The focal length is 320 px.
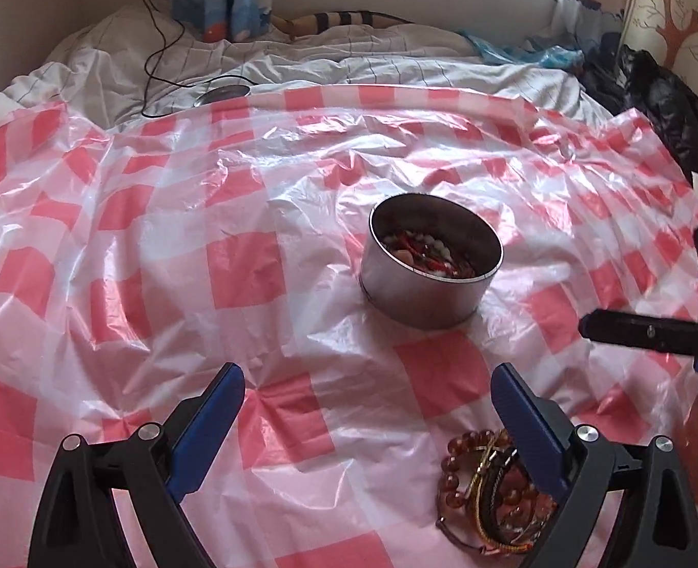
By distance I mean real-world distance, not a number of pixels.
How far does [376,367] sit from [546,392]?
125 millimetres

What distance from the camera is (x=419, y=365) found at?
0.193 metres

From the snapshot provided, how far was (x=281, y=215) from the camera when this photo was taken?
24.4 centimetres

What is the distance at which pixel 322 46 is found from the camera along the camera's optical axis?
0.596 metres

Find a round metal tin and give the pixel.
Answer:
[431,265]

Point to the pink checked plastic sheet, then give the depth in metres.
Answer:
(162, 231), 0.222 metres

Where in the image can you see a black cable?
(163,49)

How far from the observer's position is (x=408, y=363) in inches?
7.59

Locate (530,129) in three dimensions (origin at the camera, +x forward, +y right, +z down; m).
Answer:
(0.494, 0.353, -0.305)

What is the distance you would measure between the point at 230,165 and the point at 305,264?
0.154 meters

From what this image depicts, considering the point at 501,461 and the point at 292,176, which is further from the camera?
the point at 292,176

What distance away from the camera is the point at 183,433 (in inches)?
2.79

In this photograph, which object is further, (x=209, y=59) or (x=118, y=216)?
(x=209, y=59)

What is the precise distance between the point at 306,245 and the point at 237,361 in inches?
3.93

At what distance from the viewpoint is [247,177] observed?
284mm

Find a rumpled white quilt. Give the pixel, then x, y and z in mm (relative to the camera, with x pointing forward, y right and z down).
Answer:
(265, 67), at (522, -179, -441)

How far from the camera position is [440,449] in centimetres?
16.5

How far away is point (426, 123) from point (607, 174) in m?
0.367

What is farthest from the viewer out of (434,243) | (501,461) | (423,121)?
(423,121)

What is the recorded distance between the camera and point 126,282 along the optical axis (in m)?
0.199

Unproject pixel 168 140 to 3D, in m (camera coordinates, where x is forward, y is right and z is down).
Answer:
(0.348, -0.250, -0.193)
